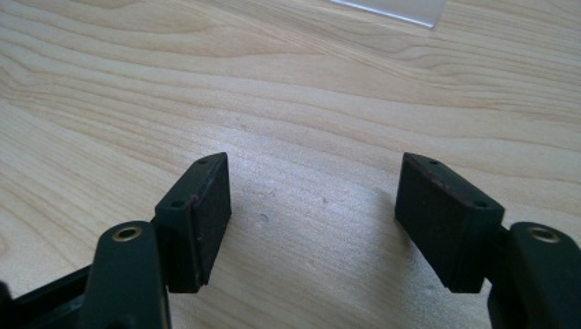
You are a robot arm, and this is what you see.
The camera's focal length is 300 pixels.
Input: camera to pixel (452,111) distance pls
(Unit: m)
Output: About 0.138 meters
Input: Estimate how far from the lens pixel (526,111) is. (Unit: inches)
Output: About 5.4 inches
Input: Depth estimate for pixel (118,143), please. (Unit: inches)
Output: About 5.2 inches
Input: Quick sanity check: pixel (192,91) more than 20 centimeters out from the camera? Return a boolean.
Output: False
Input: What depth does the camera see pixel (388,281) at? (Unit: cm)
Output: About 10.3 centimeters
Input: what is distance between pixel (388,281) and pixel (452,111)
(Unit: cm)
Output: About 8.5 centimeters
